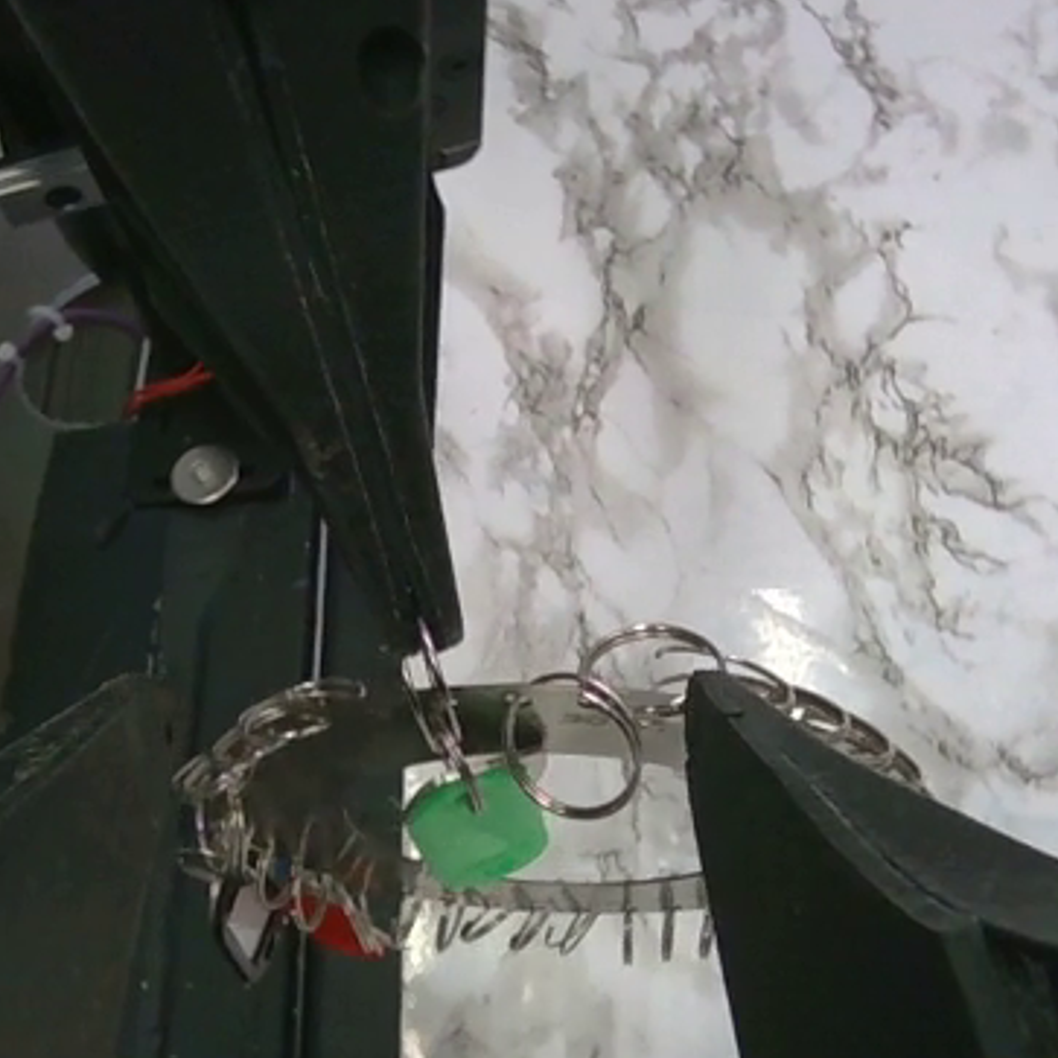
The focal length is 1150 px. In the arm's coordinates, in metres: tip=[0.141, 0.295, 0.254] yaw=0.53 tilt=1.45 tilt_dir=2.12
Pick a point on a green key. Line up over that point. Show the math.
Green key: at (470, 846)
Going straight down, the gripper lands at: (465, 797)
Error right in the picture ≈ -0.001 m
Error up in the picture ≈ -0.005 m
Picture right, in the arm's axes = (cos(yaw), sin(yaw)) = (cos(0.53), sin(0.53)) = (0.863, 0.506)
Picture up, in the arm's axes = (-sin(yaw), cos(yaw)) = (-0.506, 0.863)
Move = error right × picture right + error up × picture up = -0.001 × (0.863, 0.506) + (-0.005) × (-0.506, 0.863) = (0.002, -0.005) m
Goal = tip + move = (0.141, 0.295) + (0.002, -0.005) = (0.143, 0.290) m
Distance to move = √(0.002² + (-0.005)²) = 0.005 m
Lined up to begin with (within 0.02 m)? 0.005 < 0.02, so yes
